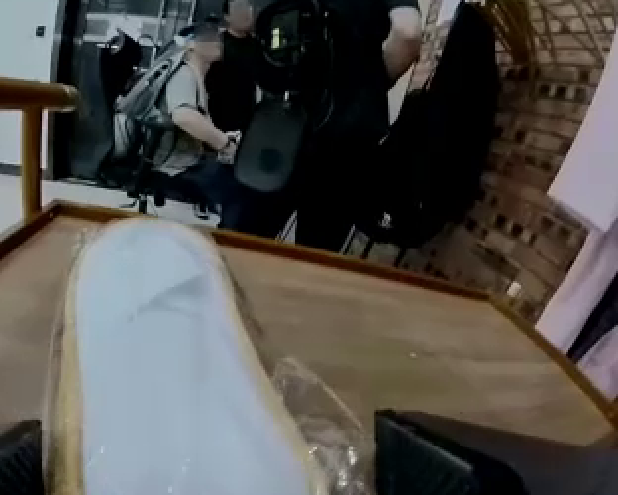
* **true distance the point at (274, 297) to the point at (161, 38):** 2.782 m.
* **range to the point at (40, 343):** 0.112 m.
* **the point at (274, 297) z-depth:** 0.255 m.
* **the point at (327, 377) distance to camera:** 0.189 m.
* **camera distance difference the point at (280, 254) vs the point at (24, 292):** 0.205 m.
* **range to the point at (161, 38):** 2.052 m.
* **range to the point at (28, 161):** 0.198 m.
